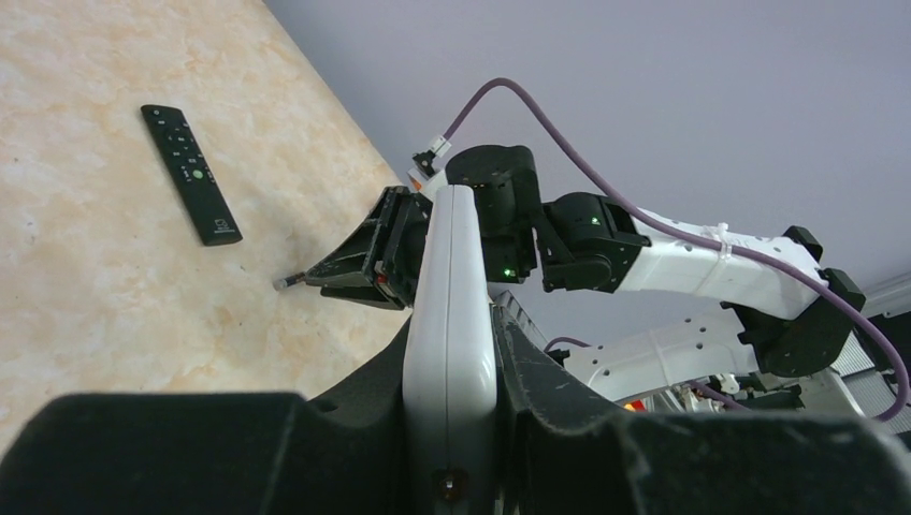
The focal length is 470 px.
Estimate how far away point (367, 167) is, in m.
0.724
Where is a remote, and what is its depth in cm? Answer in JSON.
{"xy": [165, 122], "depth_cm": 44.9}
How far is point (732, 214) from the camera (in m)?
0.731
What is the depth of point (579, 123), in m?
0.733
